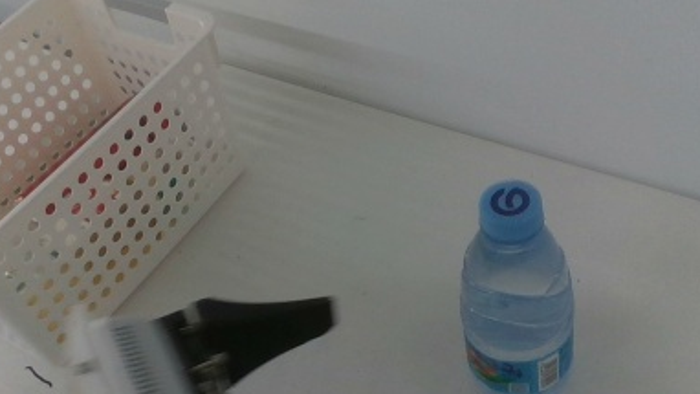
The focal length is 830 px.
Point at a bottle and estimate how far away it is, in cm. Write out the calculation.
Position in the image: (517, 281)
Endpoints: (462, 289), (570, 289)
Span in the image = 570 - 462 = 108 px
Physical span: about 5.7 cm
Depth = focal length * physical span / span in the image = 830 * 5.7 / 108 = 43.8 cm
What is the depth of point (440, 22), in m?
0.621
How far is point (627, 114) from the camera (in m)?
0.592
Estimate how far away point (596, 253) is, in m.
0.584
